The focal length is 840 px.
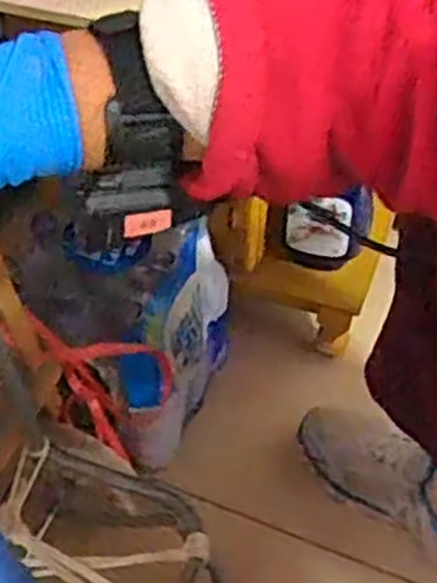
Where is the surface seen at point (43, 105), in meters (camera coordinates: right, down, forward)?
(-0.078, -0.083, 0.370)

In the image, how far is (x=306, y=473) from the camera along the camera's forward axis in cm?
94.7

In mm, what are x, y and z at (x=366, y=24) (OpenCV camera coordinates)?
(59, -109, 358)

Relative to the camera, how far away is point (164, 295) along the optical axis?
81.7cm

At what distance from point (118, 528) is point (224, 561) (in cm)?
16.6

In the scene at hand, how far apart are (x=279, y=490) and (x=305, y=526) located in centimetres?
5.0

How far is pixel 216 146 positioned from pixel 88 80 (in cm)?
6.4

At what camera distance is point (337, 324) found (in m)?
0.970

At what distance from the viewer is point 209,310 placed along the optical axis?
0.909 meters

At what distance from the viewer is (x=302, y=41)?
0.355 m

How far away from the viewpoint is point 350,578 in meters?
0.882

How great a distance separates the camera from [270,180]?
1.284 feet

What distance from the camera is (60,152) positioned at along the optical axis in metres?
0.375

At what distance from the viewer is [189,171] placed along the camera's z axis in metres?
0.409

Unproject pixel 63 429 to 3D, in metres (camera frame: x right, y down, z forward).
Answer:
(-0.153, 0.136, 0.813)
